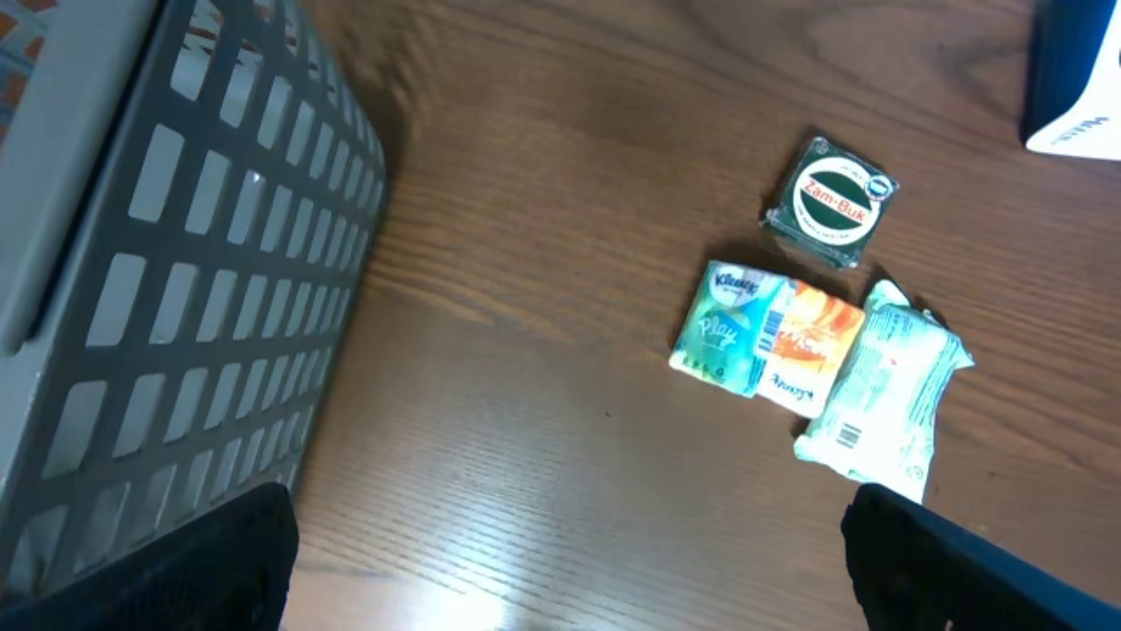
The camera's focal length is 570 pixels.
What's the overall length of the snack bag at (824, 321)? 7.3 centimeters
